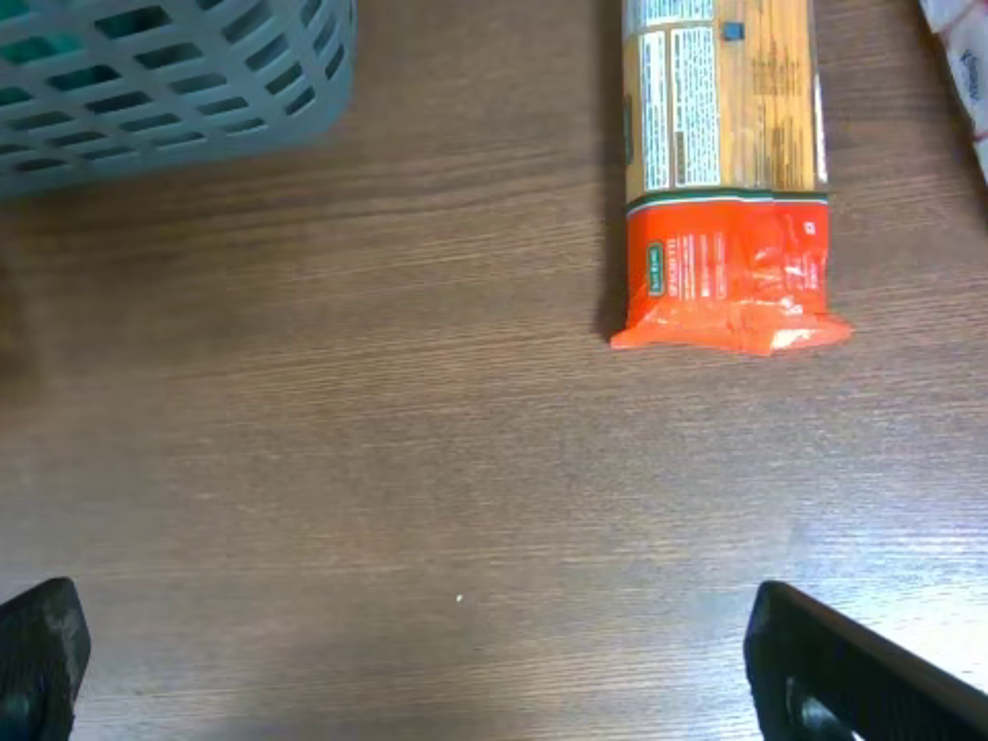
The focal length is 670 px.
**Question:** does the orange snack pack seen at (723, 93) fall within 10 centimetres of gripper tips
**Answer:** No.

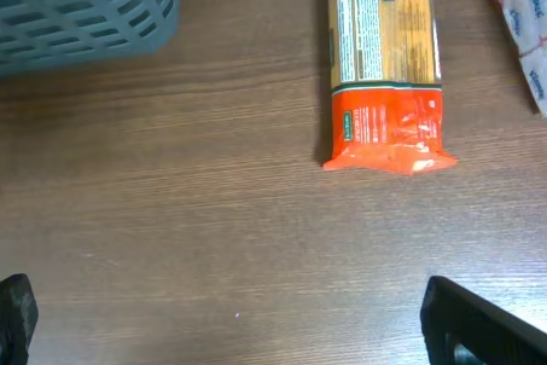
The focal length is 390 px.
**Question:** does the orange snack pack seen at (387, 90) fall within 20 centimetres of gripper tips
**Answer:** No.

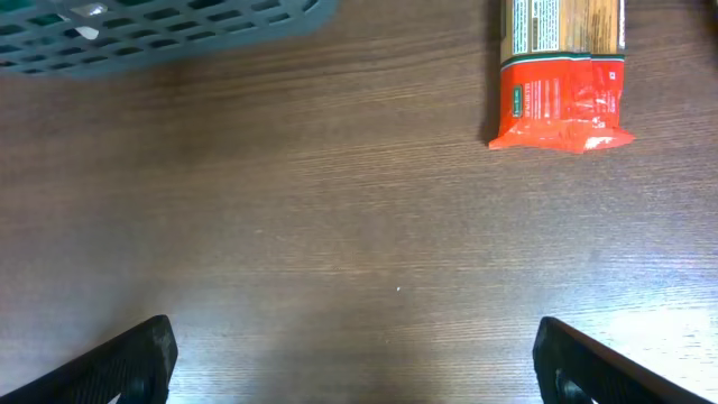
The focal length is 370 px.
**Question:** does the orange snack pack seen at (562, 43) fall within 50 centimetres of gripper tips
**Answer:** Yes.

